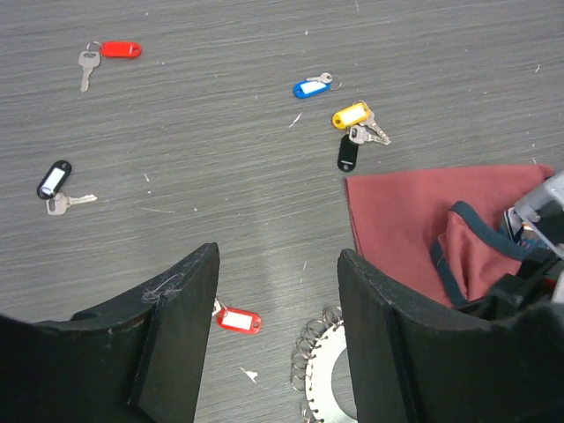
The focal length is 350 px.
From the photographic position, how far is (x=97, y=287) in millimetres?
366

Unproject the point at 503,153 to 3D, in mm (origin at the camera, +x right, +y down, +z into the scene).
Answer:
(281, -75, 433)

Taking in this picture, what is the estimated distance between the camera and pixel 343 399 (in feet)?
1.197

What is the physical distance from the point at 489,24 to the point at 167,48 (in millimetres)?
432

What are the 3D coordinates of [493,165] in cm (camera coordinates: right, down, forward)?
(26.4, -6.0, 42.8)

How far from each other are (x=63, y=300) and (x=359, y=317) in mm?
365

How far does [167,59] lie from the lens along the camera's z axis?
42.1 cm

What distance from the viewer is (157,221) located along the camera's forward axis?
383 mm

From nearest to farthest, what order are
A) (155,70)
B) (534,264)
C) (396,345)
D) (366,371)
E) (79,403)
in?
(79,403) → (396,345) → (366,371) → (534,264) → (155,70)

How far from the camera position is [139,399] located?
7.0cm

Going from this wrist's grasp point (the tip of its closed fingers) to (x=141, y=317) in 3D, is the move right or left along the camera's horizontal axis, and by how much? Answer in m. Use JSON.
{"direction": "left", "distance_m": 0.027}

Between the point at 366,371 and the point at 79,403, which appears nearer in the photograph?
the point at 79,403

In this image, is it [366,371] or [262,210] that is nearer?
[366,371]

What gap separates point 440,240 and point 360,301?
1.016 ft

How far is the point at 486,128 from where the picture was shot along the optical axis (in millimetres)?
438

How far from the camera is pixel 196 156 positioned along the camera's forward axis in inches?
15.77

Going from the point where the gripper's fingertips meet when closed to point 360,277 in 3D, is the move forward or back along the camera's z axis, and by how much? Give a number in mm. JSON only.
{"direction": "back", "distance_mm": 43}

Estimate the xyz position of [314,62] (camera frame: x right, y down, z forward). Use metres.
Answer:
(0.040, -0.191, 0.436)

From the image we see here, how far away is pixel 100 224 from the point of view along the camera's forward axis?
0.378 m

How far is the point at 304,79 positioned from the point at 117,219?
0.277 metres

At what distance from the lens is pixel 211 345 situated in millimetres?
364

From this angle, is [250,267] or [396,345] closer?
[396,345]

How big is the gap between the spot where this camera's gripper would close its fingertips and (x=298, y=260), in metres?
0.242

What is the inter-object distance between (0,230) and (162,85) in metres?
0.239

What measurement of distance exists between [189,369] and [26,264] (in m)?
0.357

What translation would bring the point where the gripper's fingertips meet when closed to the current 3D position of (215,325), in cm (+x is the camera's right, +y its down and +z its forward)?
(-6.9, 10.3, 21.9)

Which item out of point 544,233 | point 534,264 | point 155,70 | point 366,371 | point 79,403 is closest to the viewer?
point 79,403
